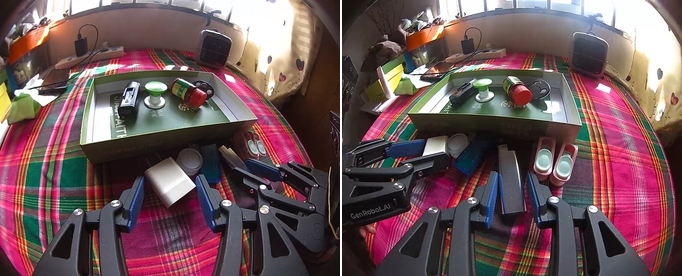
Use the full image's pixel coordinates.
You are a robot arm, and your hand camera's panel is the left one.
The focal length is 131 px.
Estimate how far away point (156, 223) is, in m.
0.11
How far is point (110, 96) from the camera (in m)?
0.20
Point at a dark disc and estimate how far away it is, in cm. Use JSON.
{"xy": [203, 87], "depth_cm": 21.9}
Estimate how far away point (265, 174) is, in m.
0.13
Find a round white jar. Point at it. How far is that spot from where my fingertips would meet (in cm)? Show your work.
Where the fingertips would meet: at (169, 178), depth ≈ 13.1 cm
Round white jar: at (190, 161), depth ≈ 13.4 cm
Forward = object depth − fingertip depth = 13.4 − 13.1 = 0.3 cm
Right of the fingertips ≈ 2.1 cm
Down from the fingertips ≈ -1.7 cm
Total distance = √(forward² + right² + down²) = √(0.3² + 2.1² + (-1.7)²) = 2.7 cm
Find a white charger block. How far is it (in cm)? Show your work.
Pixel: (170, 183)
Edge pixels: (154, 191), (183, 169)
Apparent size = √((183 − 154)² + (191 − 169)²) = 36 px
Physical size ≈ 3.3 cm
Depth = focal length × physical size / apparent size = 131 × 3.3 / 36 = 12.0 cm
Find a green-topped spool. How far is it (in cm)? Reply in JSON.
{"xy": [155, 95], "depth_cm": 18.5}
